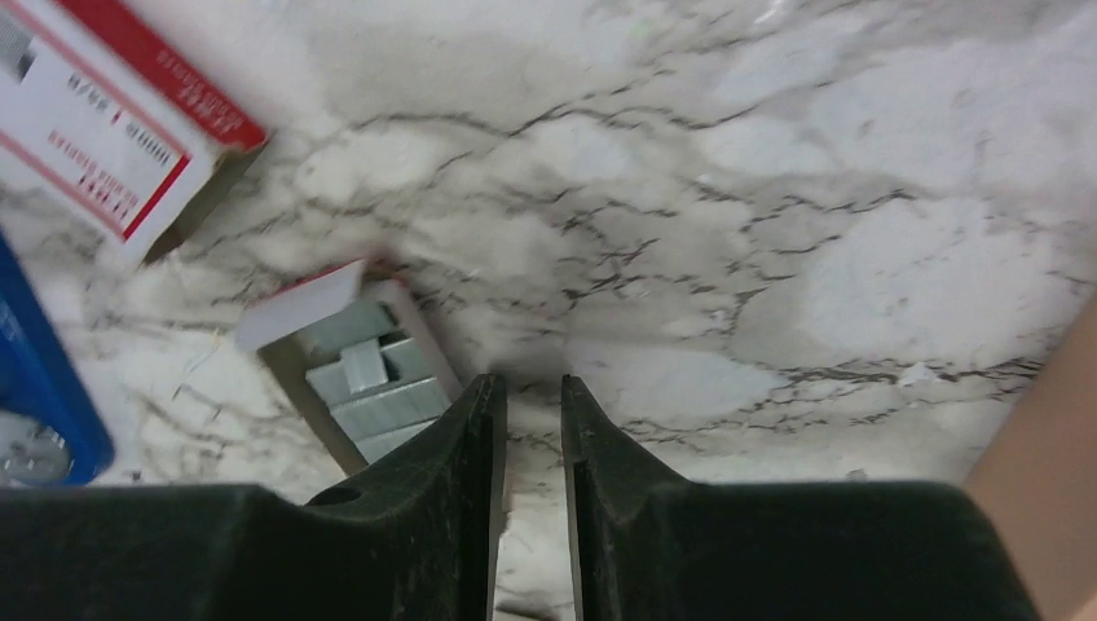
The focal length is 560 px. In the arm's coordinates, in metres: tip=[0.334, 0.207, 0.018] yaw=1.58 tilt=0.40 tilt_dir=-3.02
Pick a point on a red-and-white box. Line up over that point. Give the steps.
Red-and-white box: pixel (123, 132)
Where the gripper would land: (533, 378)
Error right in the image ≈ -0.076 m
Error up in the image ≈ 0.069 m
Image right, in the arm's axes = (cos(yaw), sin(yaw)) = (cos(1.58), sin(1.58)) = (-0.009, 1.000)
Image up, in the arm's axes = (-sin(yaw), cos(yaw)) = (-1.000, -0.009)
Move = error right × image right + error up × image up = -0.076 × (-0.009, 1.000) + 0.069 × (-1.000, -0.009) = (-0.068, -0.077) m
Goal = tip + move = (0.334, 0.207) + (-0.068, -0.077) = (0.266, 0.130) m
Distance to move = √((-0.068)² + (-0.077)²) = 0.103 m
Lined up before the move (within 0.02 m)? 0.103 ≥ 0.02, so no
